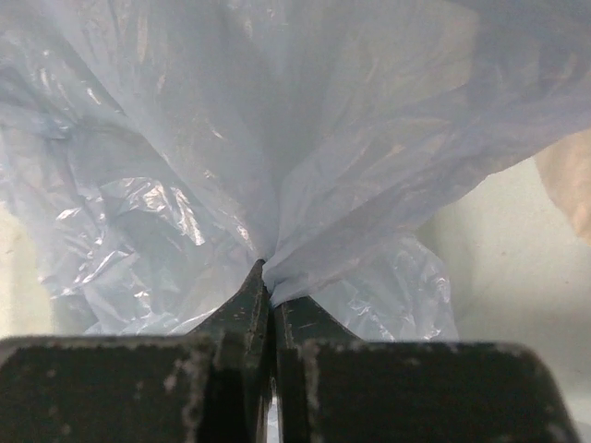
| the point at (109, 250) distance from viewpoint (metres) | 0.221 |
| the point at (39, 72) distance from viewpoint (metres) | 0.209 |
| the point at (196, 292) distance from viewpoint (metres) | 0.221 |
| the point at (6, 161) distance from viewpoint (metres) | 0.219 |
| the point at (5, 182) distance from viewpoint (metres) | 0.221 |
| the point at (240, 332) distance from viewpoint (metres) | 0.082 |
